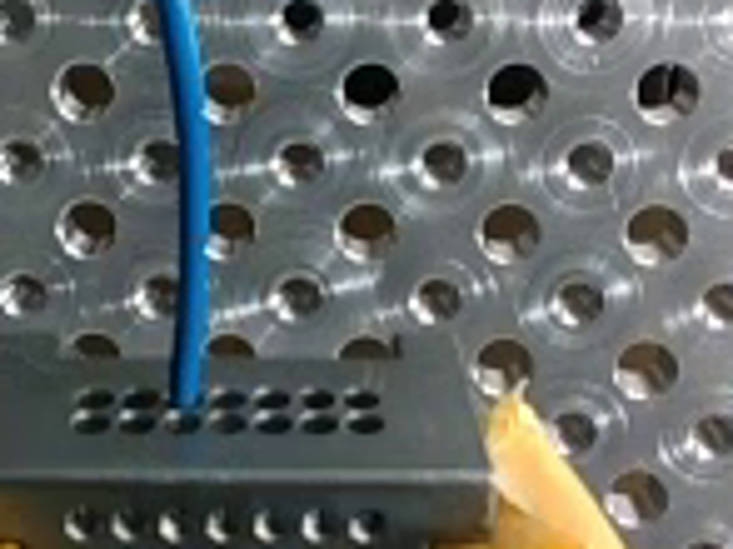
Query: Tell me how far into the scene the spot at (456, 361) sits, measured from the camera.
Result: The spot at (456, 361) sits 13.8 centimetres from the camera.
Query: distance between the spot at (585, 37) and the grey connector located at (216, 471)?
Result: As the crow flies, the spot at (585, 37) to the grey connector located at (216, 471) is 10.7 centimetres.
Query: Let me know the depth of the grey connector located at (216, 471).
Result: The depth at the grey connector located at (216, 471) is 12.4 centimetres.
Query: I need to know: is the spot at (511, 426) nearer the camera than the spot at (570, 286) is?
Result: yep
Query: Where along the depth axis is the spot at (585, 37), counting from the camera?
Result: From where the picture was taken, the spot at (585, 37) is about 20.9 centimetres away.
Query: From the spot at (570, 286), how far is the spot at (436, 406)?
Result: The vector from the spot at (570, 286) to the spot at (436, 406) has a length of 9.1 centimetres.
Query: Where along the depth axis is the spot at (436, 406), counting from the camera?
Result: The spot at (436, 406) is at a depth of 13.3 centimetres.
